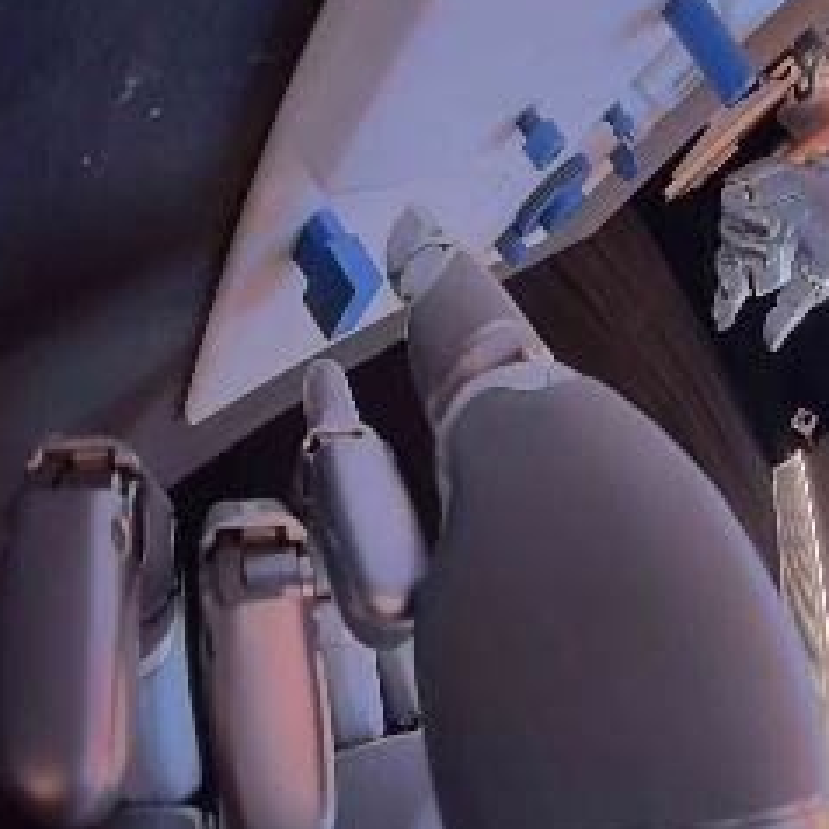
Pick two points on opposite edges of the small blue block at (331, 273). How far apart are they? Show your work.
Actual span ≈ 2.2 cm
Edge pixels: (303, 292), (364, 252)
Span in pixels = √((364 - 303)² + (292 - 252)²) = 73 px
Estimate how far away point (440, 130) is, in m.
0.11
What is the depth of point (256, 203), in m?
0.10
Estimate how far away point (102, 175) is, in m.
0.07
